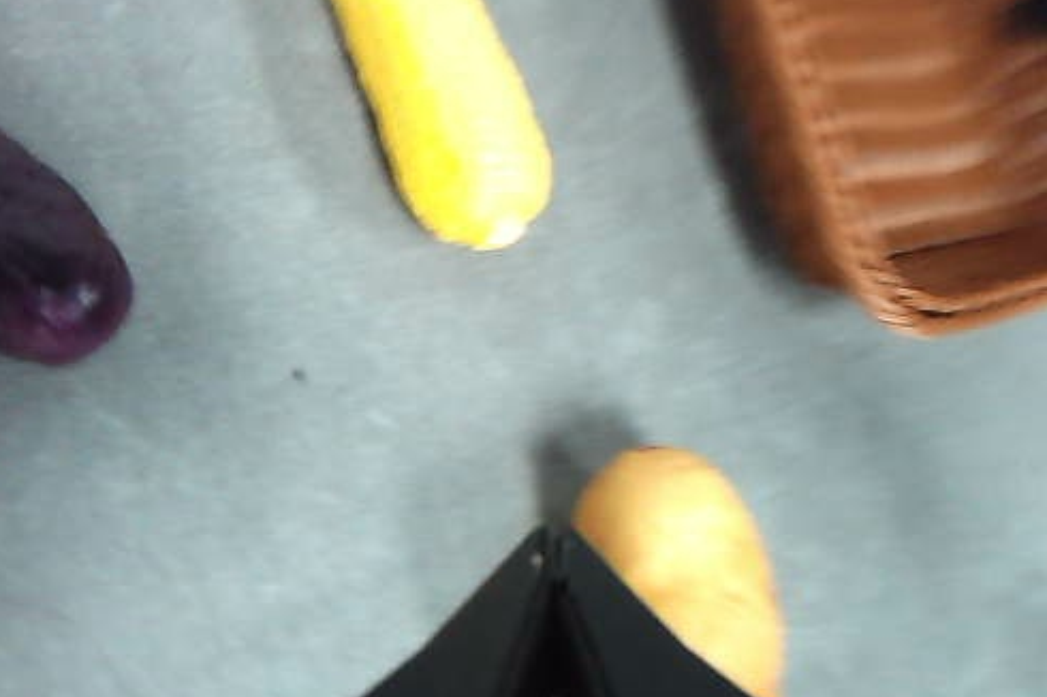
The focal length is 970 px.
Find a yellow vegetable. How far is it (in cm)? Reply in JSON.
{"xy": [458, 122], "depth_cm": 28.4}
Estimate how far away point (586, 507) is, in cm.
27.7
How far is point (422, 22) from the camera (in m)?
0.29
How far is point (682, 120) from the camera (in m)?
0.38
